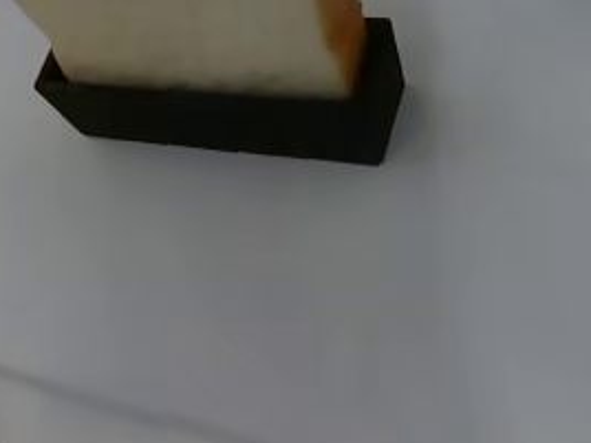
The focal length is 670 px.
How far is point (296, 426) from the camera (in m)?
0.307
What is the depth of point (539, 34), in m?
0.335
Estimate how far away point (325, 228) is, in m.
0.338
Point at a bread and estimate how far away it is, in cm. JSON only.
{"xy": [259, 47], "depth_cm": 29.8}
